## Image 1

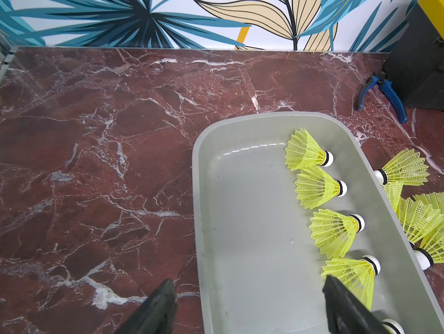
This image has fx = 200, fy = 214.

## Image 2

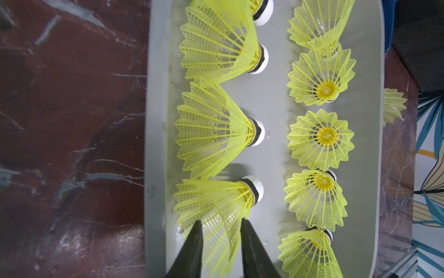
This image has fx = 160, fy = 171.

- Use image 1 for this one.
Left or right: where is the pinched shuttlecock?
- right
